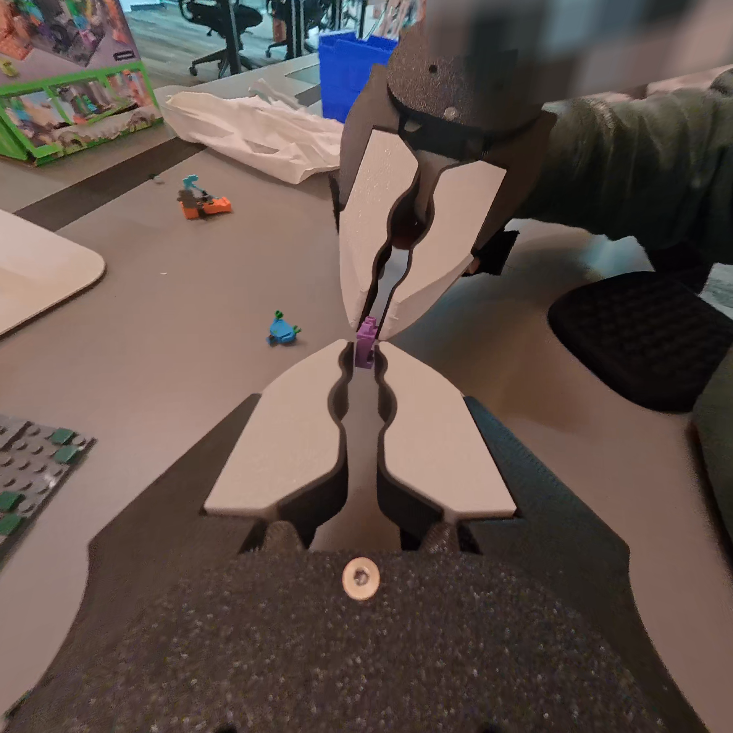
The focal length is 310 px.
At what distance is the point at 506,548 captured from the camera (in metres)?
0.057

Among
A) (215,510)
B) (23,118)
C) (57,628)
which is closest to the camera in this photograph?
(215,510)

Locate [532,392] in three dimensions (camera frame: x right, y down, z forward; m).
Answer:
(0.122, 0.019, 0.226)

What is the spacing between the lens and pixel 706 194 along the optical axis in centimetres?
24.8

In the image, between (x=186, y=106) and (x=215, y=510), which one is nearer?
(x=215, y=510)

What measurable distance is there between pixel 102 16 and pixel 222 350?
0.424 metres

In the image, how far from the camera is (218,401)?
0.188m

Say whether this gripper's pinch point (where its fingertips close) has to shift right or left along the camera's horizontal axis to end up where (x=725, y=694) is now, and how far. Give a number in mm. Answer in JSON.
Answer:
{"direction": "right", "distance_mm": 161}

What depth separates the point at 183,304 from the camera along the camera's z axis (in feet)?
0.757

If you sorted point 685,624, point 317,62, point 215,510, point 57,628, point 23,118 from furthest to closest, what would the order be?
point 317,62, point 23,118, point 685,624, point 57,628, point 215,510

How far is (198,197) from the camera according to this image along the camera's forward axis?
0.999ft

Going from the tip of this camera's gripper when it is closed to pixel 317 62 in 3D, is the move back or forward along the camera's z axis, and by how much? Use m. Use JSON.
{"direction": "forward", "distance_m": 0.694}

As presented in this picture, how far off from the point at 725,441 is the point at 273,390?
0.898ft

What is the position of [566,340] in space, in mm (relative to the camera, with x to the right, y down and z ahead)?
(168, -22, 259)

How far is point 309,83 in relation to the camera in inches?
27.42

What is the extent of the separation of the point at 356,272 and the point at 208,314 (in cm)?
14.4

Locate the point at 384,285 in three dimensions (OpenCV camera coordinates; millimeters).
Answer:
(16, -72, 275)

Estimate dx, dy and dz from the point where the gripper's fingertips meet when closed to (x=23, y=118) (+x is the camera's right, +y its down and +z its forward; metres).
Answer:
(-0.324, -0.226, 0.148)

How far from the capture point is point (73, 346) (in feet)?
0.645

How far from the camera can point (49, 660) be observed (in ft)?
0.380

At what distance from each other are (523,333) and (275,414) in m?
0.243

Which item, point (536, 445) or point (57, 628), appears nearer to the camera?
point (57, 628)

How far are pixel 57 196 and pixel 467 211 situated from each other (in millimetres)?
379

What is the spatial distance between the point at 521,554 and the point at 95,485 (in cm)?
19.0

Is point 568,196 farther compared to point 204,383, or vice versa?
point 568,196

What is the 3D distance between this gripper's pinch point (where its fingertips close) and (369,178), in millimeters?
77

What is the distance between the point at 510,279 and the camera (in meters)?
0.310
